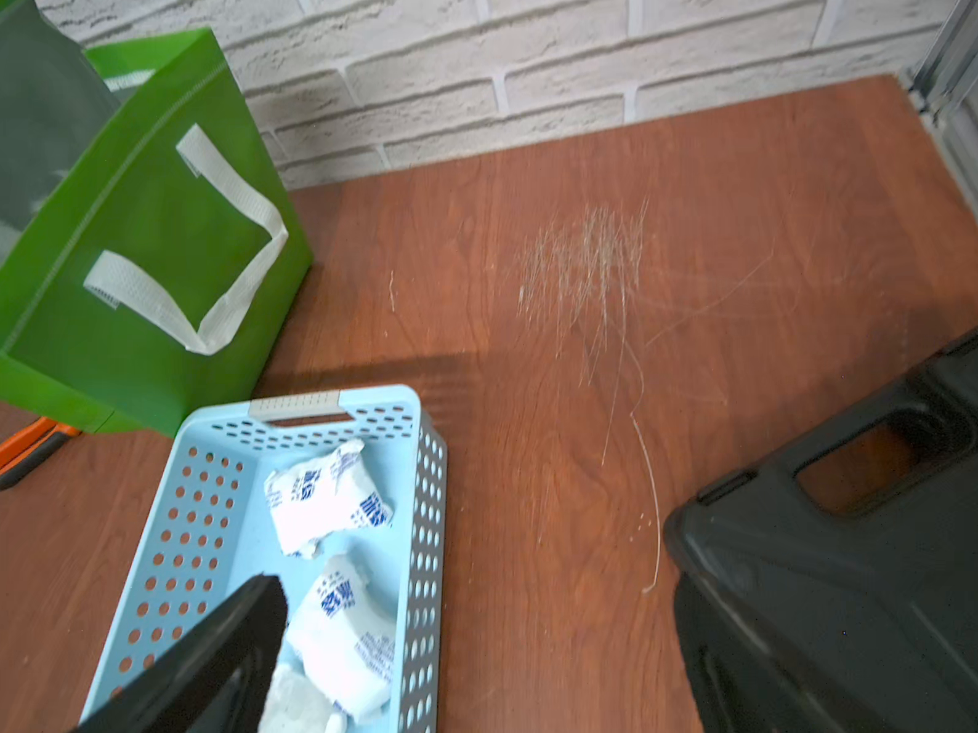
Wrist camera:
**If arms enter from the left and right edges of the photo and the nearer arm always does the grasp, should the right arm take the light blue perforated basket at <207, 542>?**
No

**Moving the bag at <166, 226> away from the photo's centre by pushing: which side is the pusher on, left or right?**
Right

**Would a small move of the gripper to the camera's right take it farther from the white ice pack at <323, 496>?**
Yes

**Coming at the white ice pack from the side opposite the gripper: is that from the left or right in the image?**
Left

